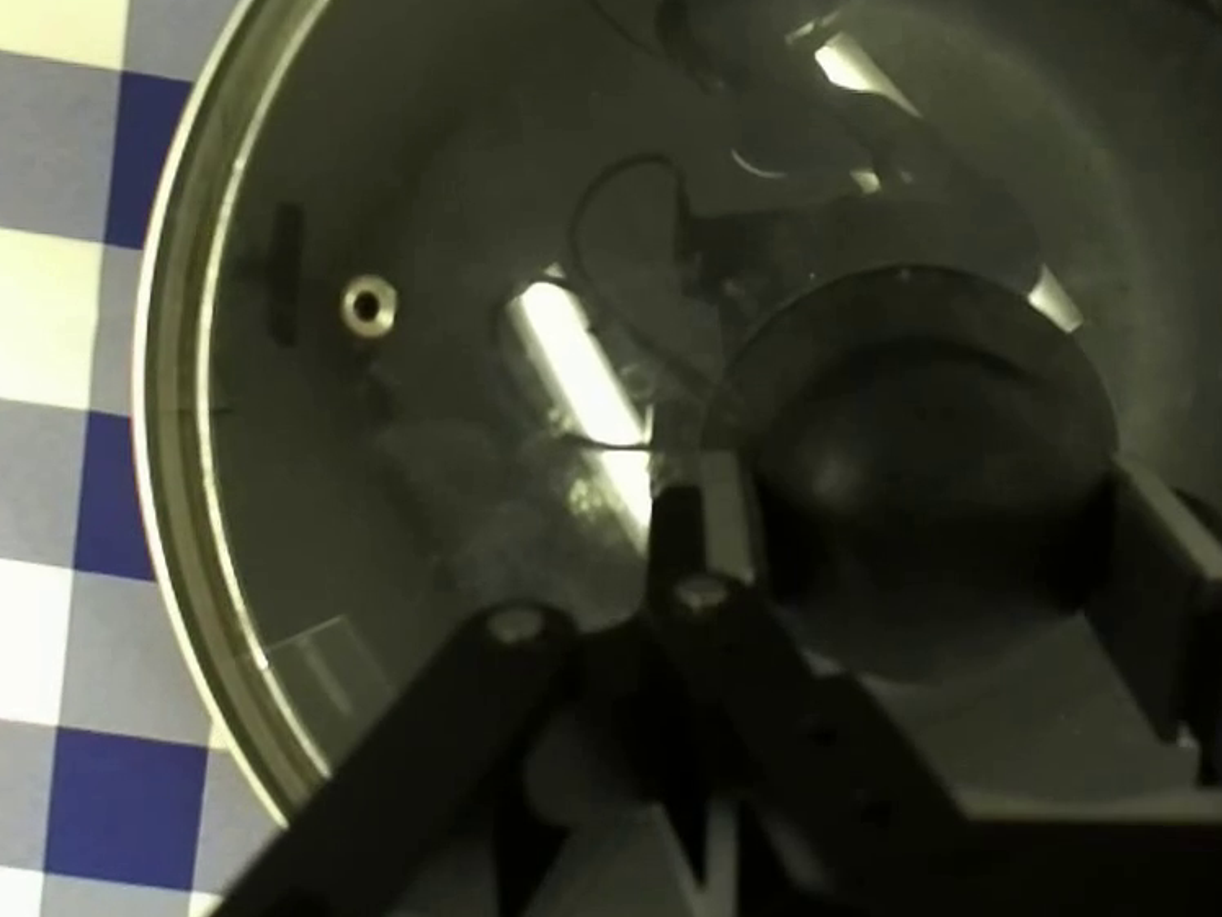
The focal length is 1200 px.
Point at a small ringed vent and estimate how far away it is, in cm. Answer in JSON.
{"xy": [366, 306], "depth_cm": 21.2}
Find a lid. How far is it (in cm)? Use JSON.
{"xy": [561, 165], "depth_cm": 20.8}
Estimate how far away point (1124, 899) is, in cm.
8.8
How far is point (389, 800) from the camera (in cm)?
9.4
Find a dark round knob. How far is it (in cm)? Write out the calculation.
Position in the image: (928, 396)
Opposite edges: (857, 275), (999, 655)
Apparent span = sqrt((999 - 857)^2 + (655 - 275)^2) = 406 px
True span ≈ 5.5 cm
Depth = focal length * true span / apparent span = 1200 * 5.5 / 406 = 16.3 cm
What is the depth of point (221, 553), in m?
0.214
